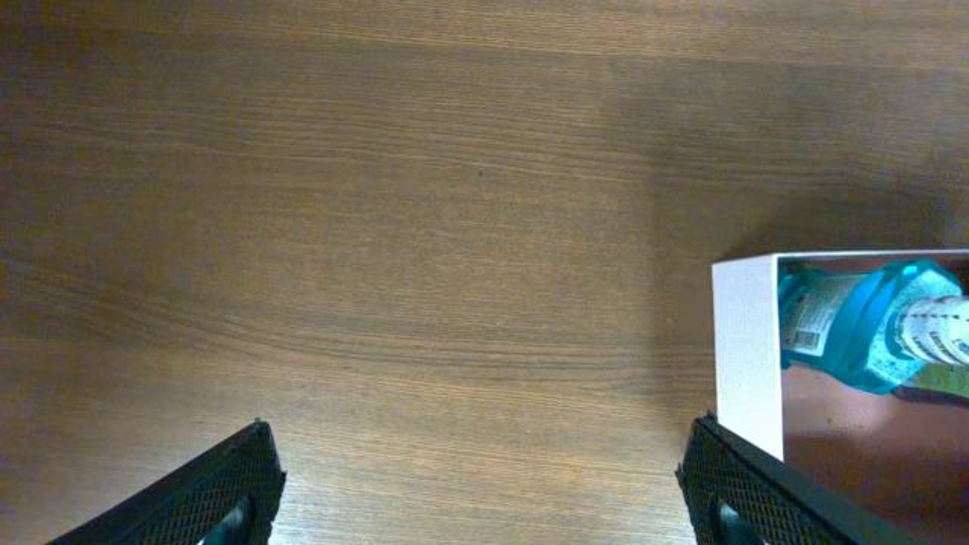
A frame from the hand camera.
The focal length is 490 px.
Report fingertip-to-mouthwash bottle range. A rough figure will do.
10 in
